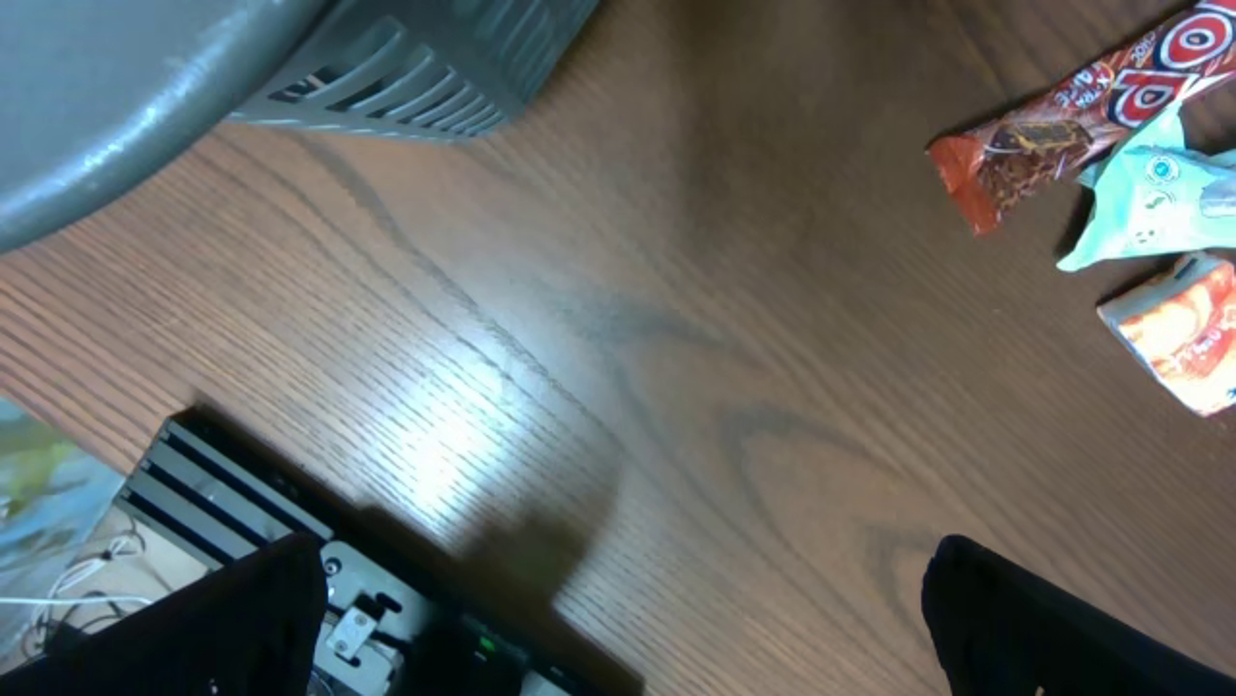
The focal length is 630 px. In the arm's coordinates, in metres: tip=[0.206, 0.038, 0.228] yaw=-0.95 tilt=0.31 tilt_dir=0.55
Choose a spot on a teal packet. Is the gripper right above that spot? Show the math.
Teal packet: pixel (1165, 186)
Spot straight below the gripper: (610, 347)
Offset right in the picture ≈ 0.247 m
Offset up in the picture ≈ 0.082 m
Picture right, in the arm's axes = (cos(yaw), sin(yaw)) = (cos(-0.95), sin(-0.95)) = (0.582, -0.813)
Picture up, in the arm's axes = (-sin(yaw), cos(yaw)) = (0.813, 0.582)
Move = offset right · picture right + offset up · picture up = 0.247 · (0.582, -0.813) + 0.082 · (0.813, 0.582) = (0.210, -0.153) m
Target = tip + move = (0.206, 0.038) + (0.210, -0.153) = (0.416, -0.115) m
Distance to move = √(0.210² + (-0.153)²) = 0.260 m
Lined up (within 0.02 m)? 0.260 ≥ 0.02, so no
